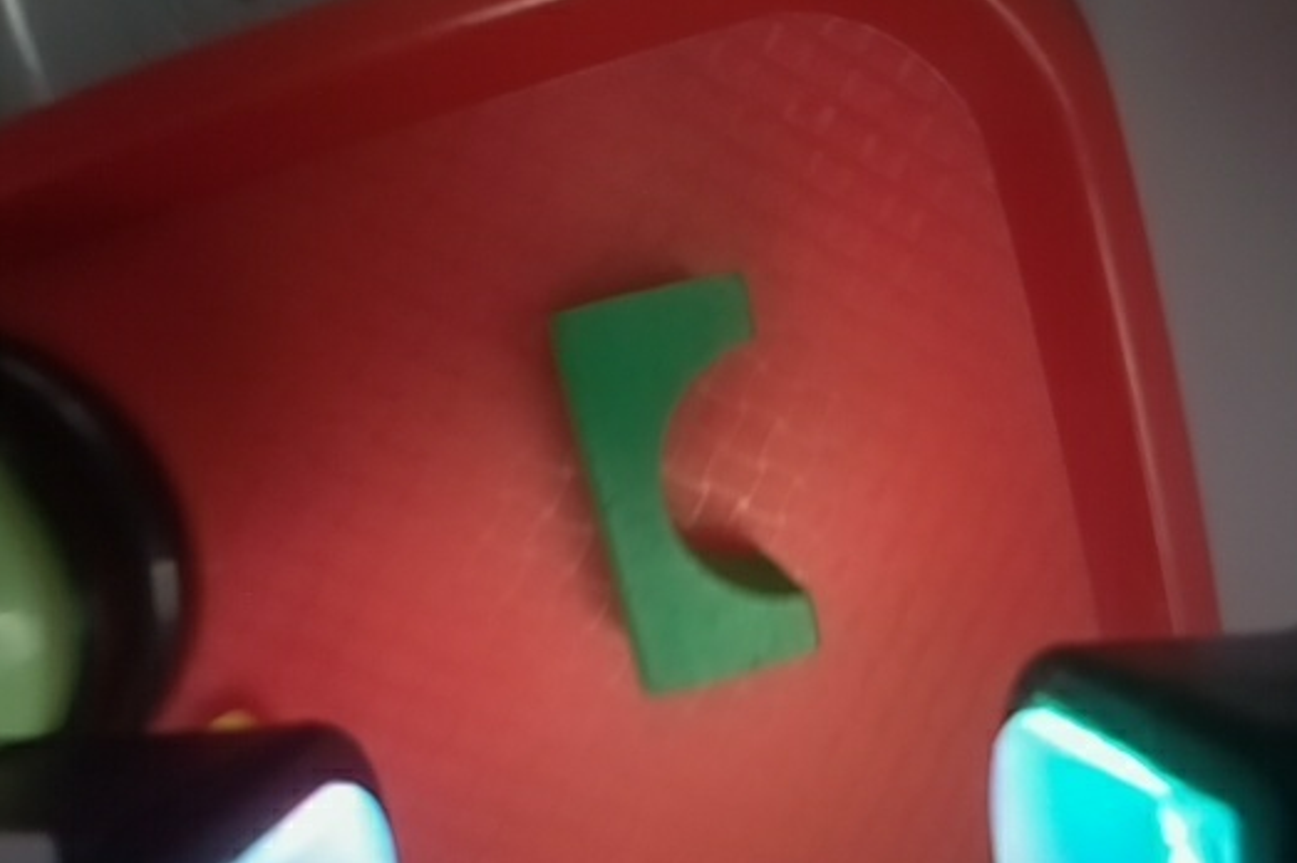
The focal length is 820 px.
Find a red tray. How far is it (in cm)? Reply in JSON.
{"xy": [306, 236], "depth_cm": 13.5}
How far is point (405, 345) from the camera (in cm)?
14.1
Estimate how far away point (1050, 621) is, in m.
0.175
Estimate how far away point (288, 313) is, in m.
0.136
